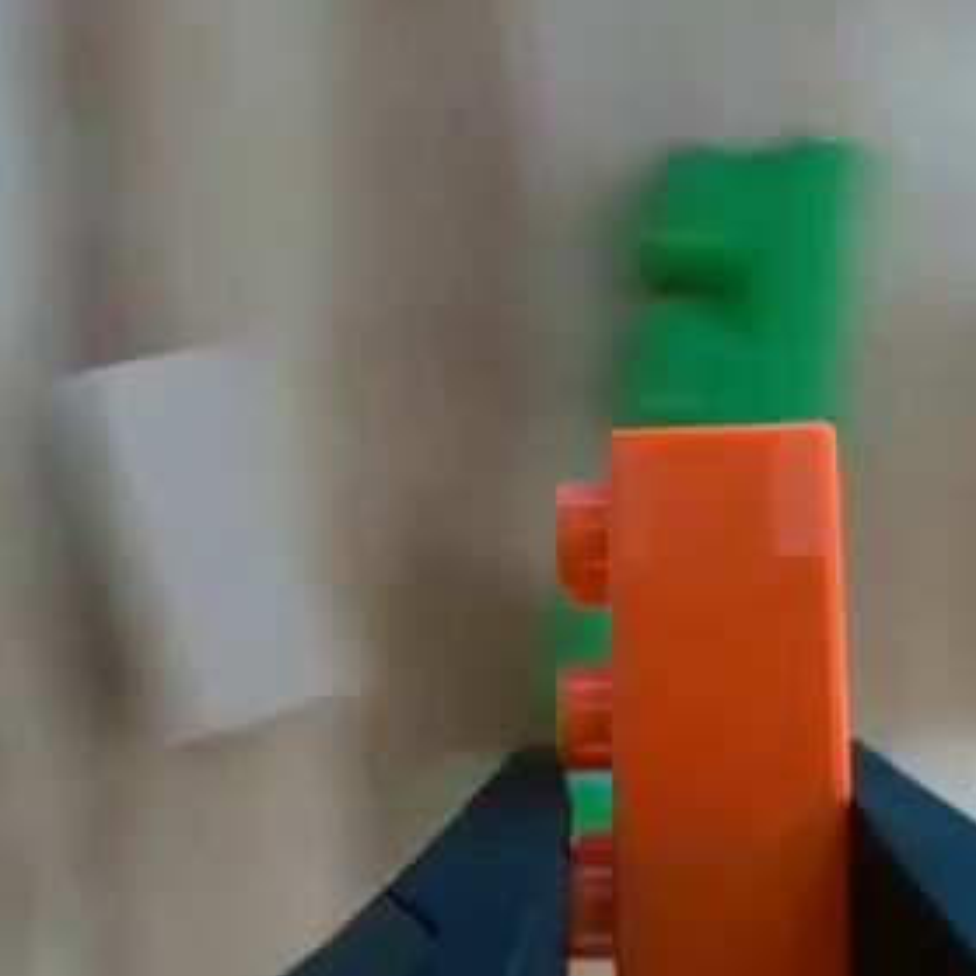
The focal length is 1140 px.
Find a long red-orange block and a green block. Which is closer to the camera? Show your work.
Long red-orange block: pixel (708, 540), depth ≈ 9.0 cm
Green block: pixel (739, 330), depth ≈ 21.3 cm
Compare the depths: 9.0 < 21.3
Answer: long red-orange block
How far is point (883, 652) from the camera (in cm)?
26.1
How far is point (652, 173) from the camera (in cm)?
23.8
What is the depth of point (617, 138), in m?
0.235
